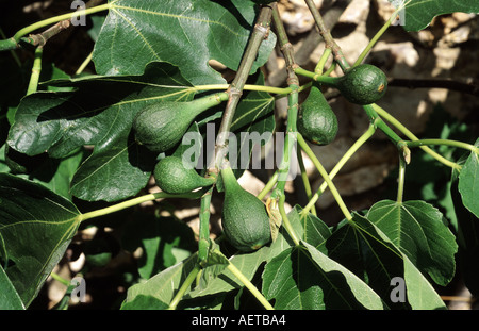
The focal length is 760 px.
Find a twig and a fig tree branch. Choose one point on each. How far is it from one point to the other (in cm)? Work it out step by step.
Twig: pixel (291, 101), depth ≈ 47.4 cm
Fig tree branch: pixel (241, 84), depth ≈ 46.6 cm
Difference in the image plane ≈ 3.3 cm
Depth difference = 47.4 - 46.6 = 0.8 cm
Distance = √(difference in the image plane² + depth difference²) = √(3.3² + 0.8²) = 3.4 cm
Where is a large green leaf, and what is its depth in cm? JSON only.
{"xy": [98, 127], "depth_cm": 48.1}
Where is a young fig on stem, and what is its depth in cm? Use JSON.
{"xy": [169, 121], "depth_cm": 44.8}
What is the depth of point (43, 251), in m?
0.476
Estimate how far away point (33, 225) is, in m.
0.479
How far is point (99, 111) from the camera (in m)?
0.478
